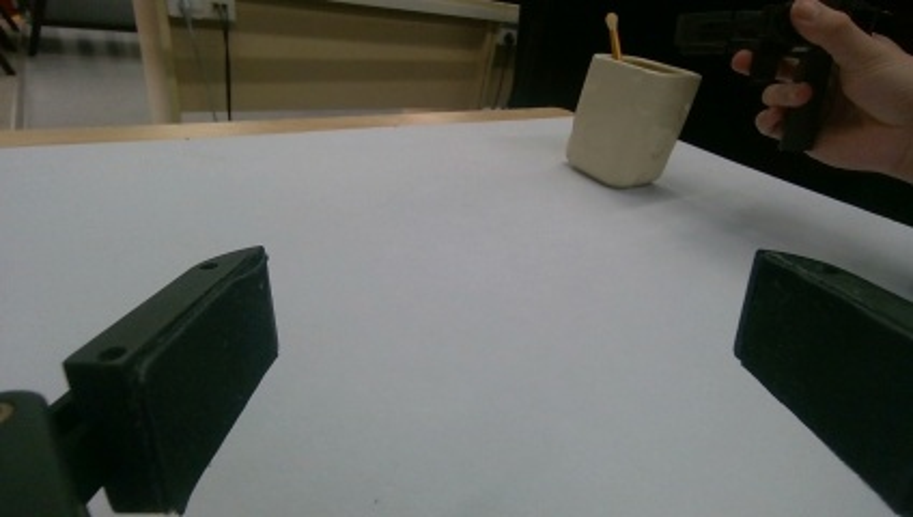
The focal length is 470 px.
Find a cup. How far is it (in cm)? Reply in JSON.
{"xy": [638, 91], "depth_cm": 40.2}
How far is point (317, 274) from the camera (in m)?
0.260
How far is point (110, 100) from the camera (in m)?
2.249
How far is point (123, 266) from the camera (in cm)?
23.7
